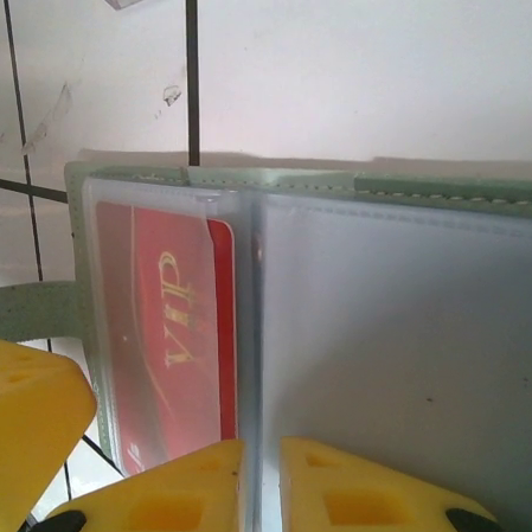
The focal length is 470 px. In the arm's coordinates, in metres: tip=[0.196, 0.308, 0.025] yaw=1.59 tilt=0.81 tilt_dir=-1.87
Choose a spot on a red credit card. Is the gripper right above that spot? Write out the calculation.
Red credit card: pixel (167, 263)
Going straight down, the gripper lands at: (274, 455)
Offset right in the picture ≈ -0.027 m
Offset up in the picture ≈ 0.037 m
Picture right, in the arm's axes = (cos(yaw), sin(yaw)) = (cos(1.59), sin(1.59)) = (-0.019, 1.000)
Picture up, in the arm's axes = (-sin(yaw), cos(yaw)) = (-1.000, -0.019)
Move = offset right × picture right + offset up × picture up = -0.027 × (-0.019, 1.000) + 0.037 × (-1.000, -0.019) = (-0.036, -0.028) m
Target = tip + move = (0.196, 0.308) + (-0.036, -0.028) = (0.160, 0.280) m
Length of the move = √((-0.036)² + (-0.028)²) = 0.046 m
Lined up (within 0.02 m)? 0.046 ≥ 0.02, so no
